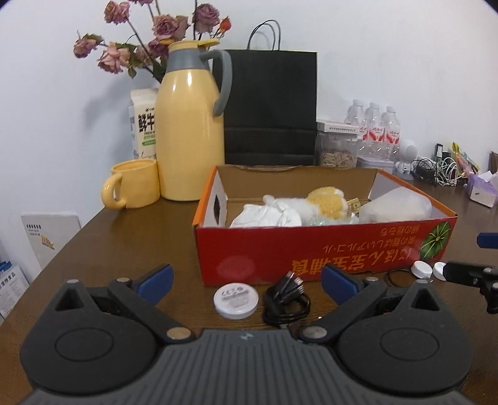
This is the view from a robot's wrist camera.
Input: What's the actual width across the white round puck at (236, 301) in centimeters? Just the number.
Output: 4.0
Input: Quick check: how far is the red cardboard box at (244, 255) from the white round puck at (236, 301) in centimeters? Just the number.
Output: 4.3
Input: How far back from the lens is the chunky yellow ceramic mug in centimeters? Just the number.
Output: 38.8
